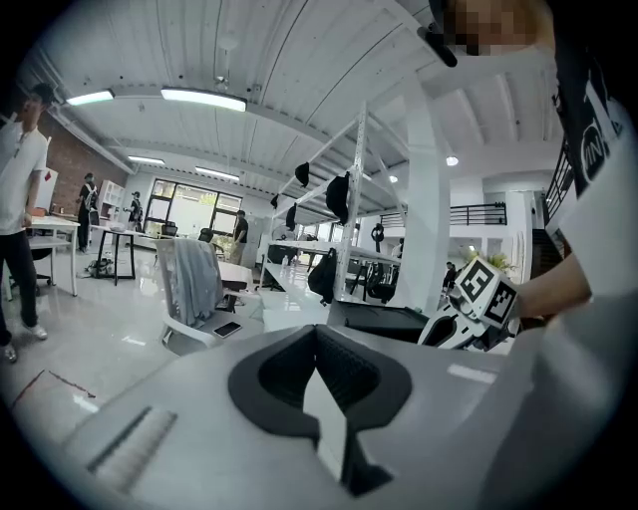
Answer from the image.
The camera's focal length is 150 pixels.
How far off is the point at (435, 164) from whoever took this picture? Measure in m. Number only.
0.73
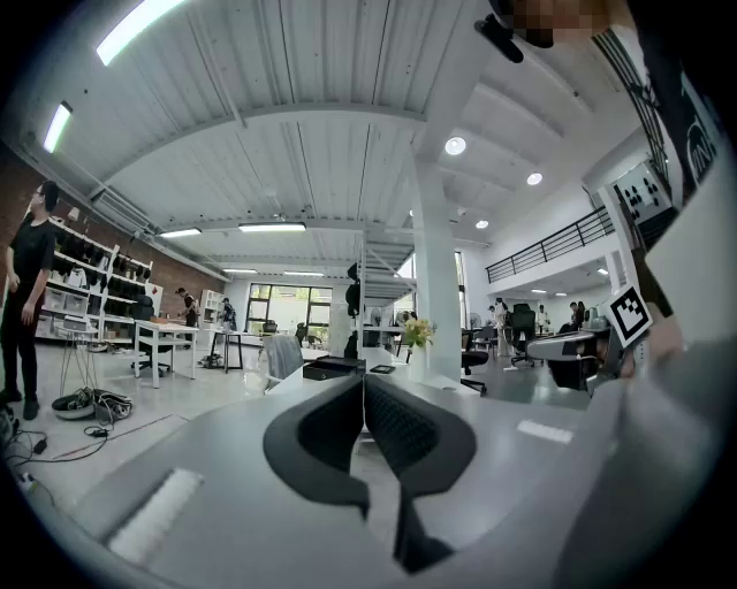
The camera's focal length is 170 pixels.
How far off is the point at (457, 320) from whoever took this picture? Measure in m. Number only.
1.15
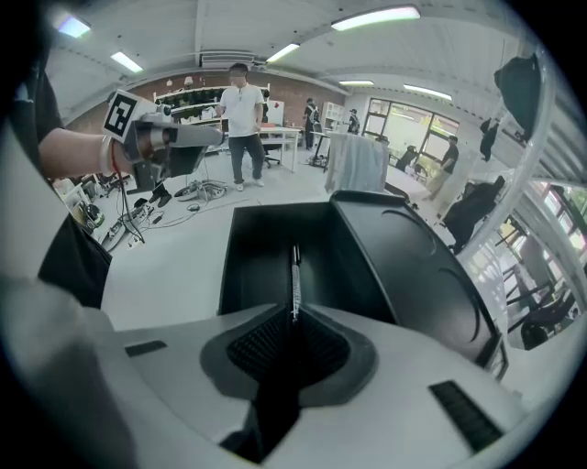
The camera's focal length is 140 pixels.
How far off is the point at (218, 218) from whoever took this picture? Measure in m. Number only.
1.42
